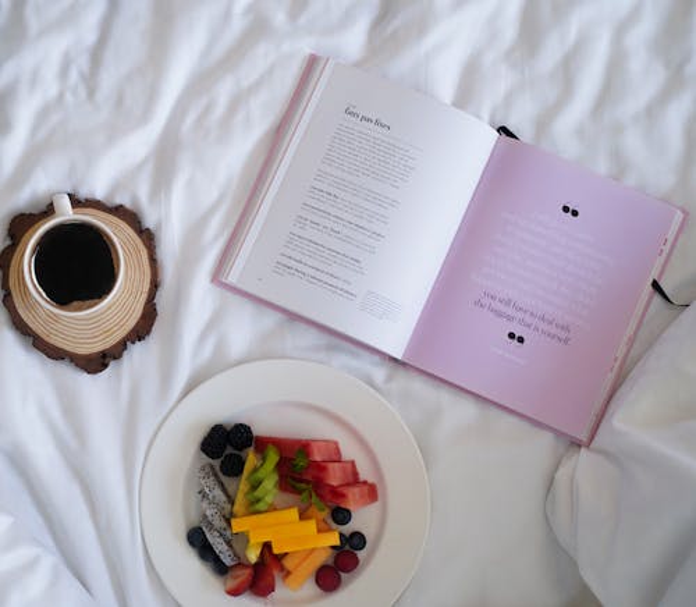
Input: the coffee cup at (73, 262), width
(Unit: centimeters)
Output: I'd estimate 8.7 cm.
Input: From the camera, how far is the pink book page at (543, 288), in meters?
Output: 1.139 m from the camera.
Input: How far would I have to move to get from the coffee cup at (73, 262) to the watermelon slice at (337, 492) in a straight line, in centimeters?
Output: approx 31.2 cm
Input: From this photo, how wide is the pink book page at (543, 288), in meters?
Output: About 0.191 m across.
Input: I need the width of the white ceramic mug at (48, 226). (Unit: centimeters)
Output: Roughly 8.6 cm.
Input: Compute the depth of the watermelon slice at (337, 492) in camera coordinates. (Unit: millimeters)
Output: Roughly 1086 mm from the viewpoint.
